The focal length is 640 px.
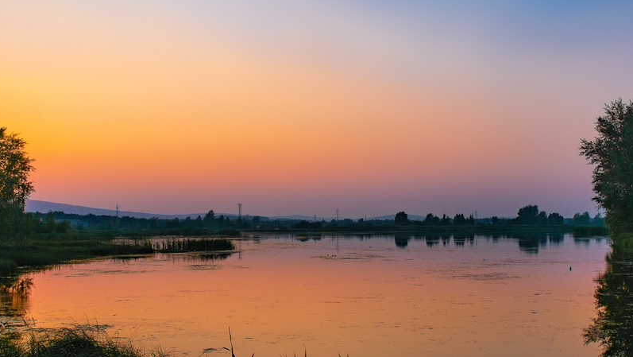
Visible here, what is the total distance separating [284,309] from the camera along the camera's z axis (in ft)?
58.6

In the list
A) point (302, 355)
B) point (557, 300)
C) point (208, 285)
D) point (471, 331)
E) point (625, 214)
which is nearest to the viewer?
point (302, 355)

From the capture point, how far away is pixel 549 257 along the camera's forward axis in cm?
4239

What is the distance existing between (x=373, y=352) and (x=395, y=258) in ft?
103

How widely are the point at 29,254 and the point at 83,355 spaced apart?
33.5 metres

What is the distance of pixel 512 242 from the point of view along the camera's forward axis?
74.9m

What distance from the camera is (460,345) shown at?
12.4m

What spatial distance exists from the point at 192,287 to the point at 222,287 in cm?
112

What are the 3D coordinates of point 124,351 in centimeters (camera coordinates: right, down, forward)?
(-295, 267, 1057)

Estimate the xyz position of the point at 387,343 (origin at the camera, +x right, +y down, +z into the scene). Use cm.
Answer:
(143, 323, 1281)

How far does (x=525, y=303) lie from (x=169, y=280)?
15377 millimetres

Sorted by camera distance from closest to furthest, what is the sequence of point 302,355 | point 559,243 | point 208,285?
1. point 302,355
2. point 208,285
3. point 559,243

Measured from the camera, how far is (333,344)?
12702mm

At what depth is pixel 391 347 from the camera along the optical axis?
1243 centimetres

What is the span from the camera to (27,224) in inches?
2003

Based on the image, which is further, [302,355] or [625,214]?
[625,214]

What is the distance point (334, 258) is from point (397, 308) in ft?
78.4

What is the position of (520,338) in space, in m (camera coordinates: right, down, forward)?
(4.18, 3.25, 12.99)

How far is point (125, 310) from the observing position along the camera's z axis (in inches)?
720

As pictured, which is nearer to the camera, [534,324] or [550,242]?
[534,324]

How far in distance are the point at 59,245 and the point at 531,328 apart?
1783 inches

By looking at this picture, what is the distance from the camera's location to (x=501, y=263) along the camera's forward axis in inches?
1416

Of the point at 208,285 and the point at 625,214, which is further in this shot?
the point at 625,214
